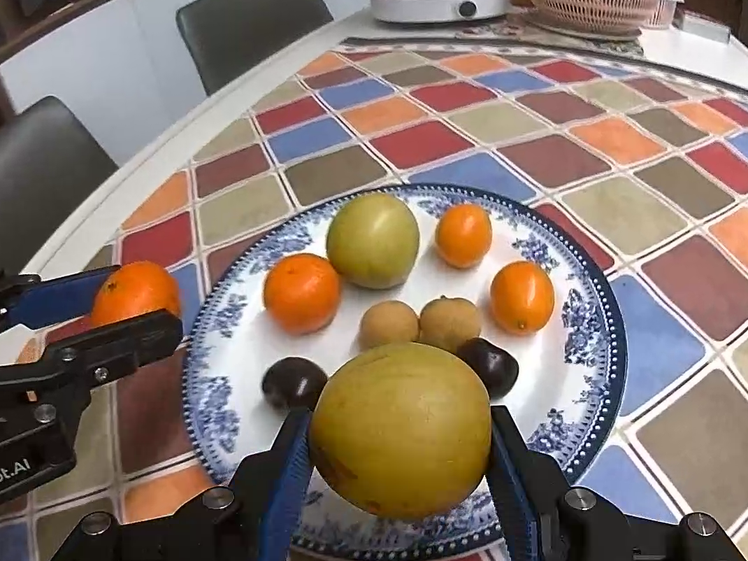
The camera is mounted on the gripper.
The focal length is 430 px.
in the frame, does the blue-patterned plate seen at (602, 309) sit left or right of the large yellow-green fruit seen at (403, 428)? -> Right
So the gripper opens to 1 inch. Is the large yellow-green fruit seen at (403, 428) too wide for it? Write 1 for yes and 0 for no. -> 1
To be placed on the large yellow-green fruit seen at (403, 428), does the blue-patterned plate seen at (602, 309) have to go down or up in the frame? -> Down
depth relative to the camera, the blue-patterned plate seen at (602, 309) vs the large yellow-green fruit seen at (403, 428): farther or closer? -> Farther
